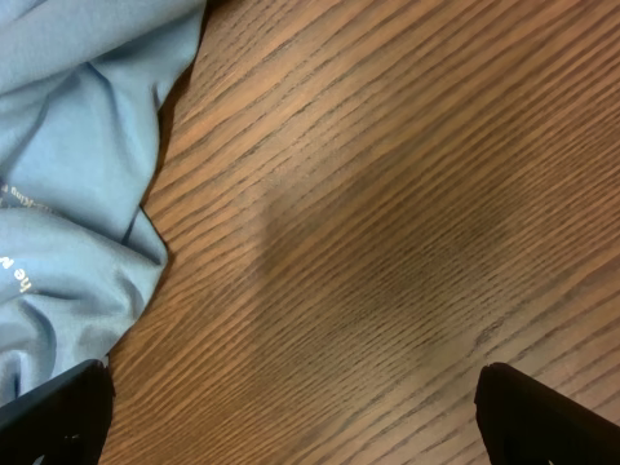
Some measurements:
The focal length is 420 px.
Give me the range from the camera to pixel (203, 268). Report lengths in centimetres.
approximately 20.9 centimetres
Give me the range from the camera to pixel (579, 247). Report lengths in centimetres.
approximately 19.1 centimetres
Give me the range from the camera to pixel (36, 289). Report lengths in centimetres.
approximately 20.4 centimetres
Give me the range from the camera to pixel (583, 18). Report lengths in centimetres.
approximately 17.3 centimetres
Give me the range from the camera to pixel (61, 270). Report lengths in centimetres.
approximately 19.9 centimetres
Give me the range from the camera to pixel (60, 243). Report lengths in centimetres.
approximately 19.5 centimetres
